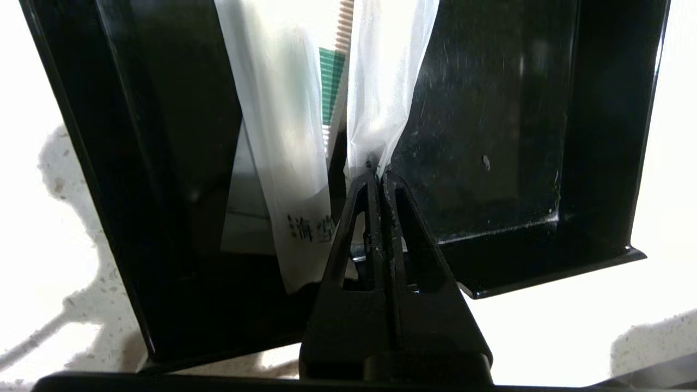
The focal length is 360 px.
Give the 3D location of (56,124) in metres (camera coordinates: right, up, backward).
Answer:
(-0.117, 0.029, -0.140)

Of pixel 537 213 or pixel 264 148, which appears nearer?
pixel 264 148

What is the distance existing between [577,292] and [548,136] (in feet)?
0.364

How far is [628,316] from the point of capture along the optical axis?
9.38 inches

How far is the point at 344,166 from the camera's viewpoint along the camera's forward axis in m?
0.150

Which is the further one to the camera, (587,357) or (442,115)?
(587,357)

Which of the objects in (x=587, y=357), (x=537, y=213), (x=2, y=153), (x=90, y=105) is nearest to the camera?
(x=90, y=105)

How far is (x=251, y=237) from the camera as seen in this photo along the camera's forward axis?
16.0cm

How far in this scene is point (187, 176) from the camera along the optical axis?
5.87 inches

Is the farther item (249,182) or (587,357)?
(587,357)

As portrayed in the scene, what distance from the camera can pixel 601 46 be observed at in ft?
0.528

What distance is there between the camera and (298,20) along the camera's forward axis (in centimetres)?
12.9

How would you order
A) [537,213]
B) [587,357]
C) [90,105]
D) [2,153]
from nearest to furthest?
[90,105] → [2,153] → [537,213] → [587,357]

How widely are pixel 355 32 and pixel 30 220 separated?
15.3 cm

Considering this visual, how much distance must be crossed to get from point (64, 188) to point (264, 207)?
0.082m

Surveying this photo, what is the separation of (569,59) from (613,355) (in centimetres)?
20.6

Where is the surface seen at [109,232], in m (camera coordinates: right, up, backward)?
(-0.077, -0.011, -0.111)

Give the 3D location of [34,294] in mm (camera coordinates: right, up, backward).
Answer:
(-138, -43, -152)

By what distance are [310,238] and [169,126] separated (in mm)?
73

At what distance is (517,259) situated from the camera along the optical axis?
0.166m

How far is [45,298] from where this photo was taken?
15.3 centimetres

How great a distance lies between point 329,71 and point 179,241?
98mm

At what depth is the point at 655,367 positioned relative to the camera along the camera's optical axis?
0.835ft
